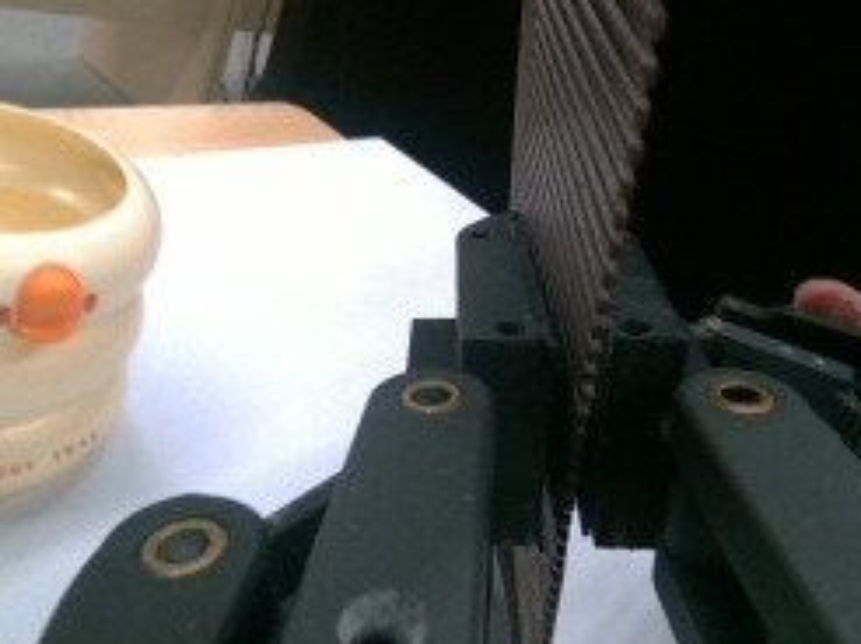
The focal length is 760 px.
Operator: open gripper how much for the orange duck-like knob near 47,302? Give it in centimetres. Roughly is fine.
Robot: About 2 cm.
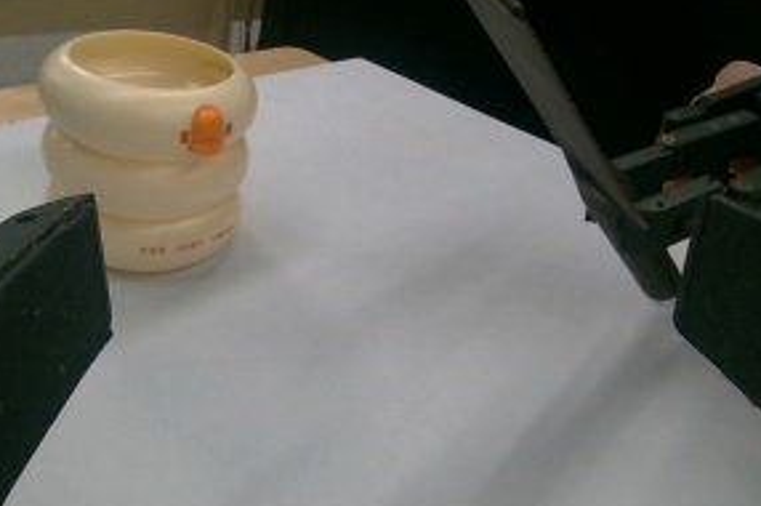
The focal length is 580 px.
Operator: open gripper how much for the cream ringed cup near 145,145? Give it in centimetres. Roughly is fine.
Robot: About 10 cm.
